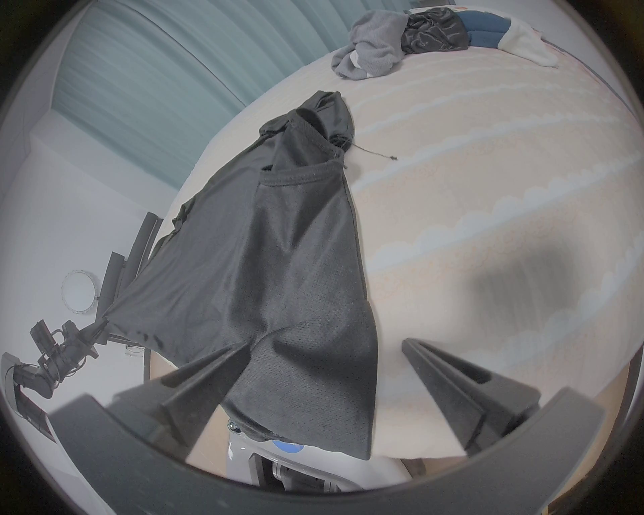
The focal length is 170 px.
**I'm trying to figure out how much farther back pixel 204,132 is than pixel 449,290. Any idea?**
Approximately 116.2 cm.

**Estimate the distance from the camera to pixel 313,185.**
Its depth is about 13.7 cm.

**Along the viewing direction, how far away is pixel 217,214?**
That's 27.5 cm.

**What's the z-distance of pixel 371,406 from the camera?**
It's about 7.9 cm away.

**4.8 cm — is pixel 446,257 closer than that to the camera?**
nope

